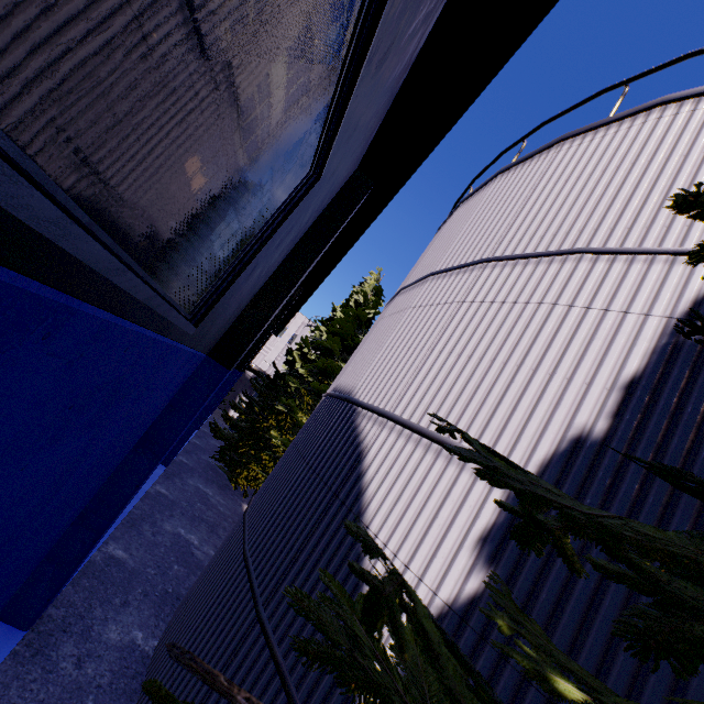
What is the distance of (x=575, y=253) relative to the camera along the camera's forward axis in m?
4.70

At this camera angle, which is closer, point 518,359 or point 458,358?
point 518,359

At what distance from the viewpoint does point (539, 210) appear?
578 centimetres

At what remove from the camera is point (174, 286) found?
9.62 feet

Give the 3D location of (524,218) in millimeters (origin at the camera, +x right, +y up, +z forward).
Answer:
(2902, 2253, 5934)

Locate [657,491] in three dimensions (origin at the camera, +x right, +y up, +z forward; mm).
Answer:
(2539, -1157, 2928)

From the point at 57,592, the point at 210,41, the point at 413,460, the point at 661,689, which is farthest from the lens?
the point at 57,592

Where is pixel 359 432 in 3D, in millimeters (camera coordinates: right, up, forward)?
(113, -1279, 5570)

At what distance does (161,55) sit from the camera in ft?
4.06

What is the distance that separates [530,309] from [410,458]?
2.50 m

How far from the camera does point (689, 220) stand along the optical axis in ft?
13.3

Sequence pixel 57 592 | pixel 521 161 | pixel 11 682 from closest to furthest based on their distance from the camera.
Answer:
pixel 11 682 < pixel 57 592 < pixel 521 161

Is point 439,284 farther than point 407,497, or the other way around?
point 439,284

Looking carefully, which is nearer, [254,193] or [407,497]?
[254,193]

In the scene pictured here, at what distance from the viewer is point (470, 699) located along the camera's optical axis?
0.49 meters

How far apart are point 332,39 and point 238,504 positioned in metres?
17.8

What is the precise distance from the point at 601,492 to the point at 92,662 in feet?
26.2

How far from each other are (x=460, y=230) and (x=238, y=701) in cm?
812

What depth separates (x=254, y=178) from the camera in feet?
9.49

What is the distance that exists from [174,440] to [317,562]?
3.43 meters

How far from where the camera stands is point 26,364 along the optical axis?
1.54 m

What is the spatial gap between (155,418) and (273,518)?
2.69 meters

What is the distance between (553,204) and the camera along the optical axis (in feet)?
18.5
